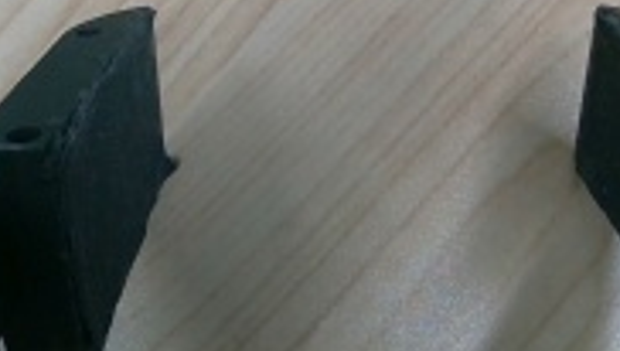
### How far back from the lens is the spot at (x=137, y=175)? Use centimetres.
Close to 9.0 cm.

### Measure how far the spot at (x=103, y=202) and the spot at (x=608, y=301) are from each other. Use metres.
That's roughly 0.067 m.

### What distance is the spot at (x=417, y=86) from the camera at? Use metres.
Roughly 0.112 m from the viewpoint.

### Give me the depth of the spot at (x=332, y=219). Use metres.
Around 0.105 m.

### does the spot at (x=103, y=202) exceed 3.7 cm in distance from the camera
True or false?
True.

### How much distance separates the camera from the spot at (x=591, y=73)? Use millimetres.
About 92 mm.

